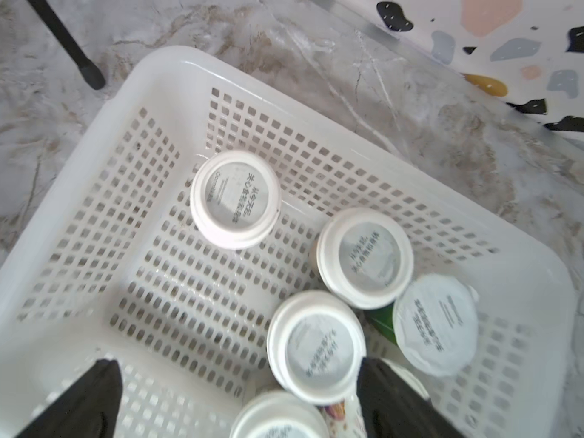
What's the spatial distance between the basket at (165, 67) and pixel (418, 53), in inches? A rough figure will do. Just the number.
12

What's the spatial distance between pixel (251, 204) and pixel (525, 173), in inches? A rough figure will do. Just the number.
13

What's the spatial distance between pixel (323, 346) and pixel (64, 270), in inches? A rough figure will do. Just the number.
8

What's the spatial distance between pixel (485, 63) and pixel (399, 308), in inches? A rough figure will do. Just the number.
12

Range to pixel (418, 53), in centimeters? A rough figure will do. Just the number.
37

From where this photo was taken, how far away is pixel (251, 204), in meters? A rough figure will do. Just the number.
0.22

